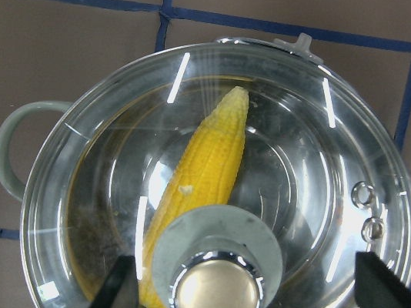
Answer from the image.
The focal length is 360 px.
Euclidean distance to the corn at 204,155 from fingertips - 11 cm.
